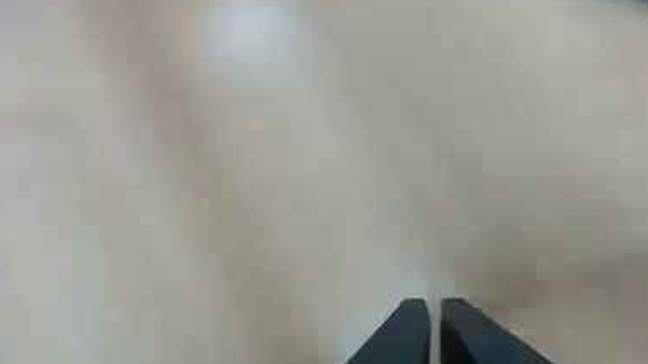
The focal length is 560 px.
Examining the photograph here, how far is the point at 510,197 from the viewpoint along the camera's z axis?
4.65 inches

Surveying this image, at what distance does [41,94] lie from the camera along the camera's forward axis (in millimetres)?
161

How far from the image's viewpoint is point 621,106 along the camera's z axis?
11.6cm

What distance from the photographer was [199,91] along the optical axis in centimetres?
14.7

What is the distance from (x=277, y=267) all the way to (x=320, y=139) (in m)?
0.03

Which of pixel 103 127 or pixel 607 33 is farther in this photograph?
pixel 103 127

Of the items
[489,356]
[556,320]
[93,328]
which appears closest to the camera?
[489,356]

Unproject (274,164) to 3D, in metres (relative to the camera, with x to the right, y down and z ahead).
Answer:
(-0.011, -0.004, 0.136)

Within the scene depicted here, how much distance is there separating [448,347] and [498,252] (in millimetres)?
32

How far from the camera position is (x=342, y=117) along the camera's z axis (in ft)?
0.44

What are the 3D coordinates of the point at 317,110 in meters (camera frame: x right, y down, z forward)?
(-0.001, -0.017, 0.137)

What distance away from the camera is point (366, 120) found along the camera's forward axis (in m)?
0.13

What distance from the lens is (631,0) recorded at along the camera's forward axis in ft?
0.40

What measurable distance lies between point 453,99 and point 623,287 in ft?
0.18

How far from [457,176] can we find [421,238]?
16mm

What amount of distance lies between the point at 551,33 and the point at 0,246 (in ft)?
0.48

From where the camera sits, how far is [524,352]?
76 millimetres

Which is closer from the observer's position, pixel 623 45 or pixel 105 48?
pixel 623 45

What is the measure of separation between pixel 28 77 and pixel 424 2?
10.8 centimetres

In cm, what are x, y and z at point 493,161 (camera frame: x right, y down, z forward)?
(3.8, -0.5, 12.1)

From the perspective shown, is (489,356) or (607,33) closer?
(489,356)

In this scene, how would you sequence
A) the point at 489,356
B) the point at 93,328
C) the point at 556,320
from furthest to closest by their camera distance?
the point at 93,328 → the point at 556,320 → the point at 489,356

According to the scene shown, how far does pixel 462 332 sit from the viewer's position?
0.276 feet
